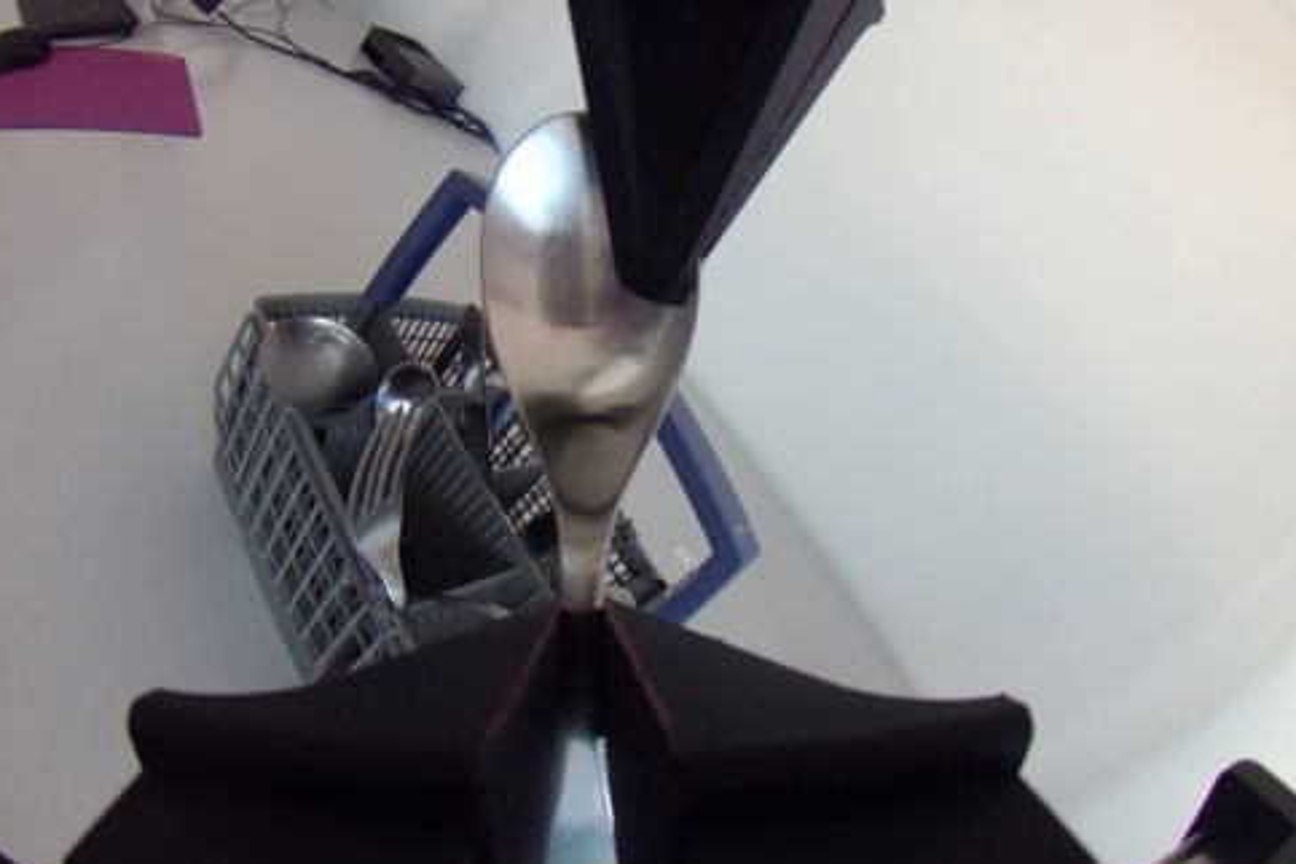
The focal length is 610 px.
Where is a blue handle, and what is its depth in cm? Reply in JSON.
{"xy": [462, 191], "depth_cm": 25.2}
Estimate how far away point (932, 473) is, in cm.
65.6
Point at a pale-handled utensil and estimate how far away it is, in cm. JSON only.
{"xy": [588, 339], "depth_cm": 9.3}
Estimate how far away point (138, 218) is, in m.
0.37
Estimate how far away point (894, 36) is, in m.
0.58
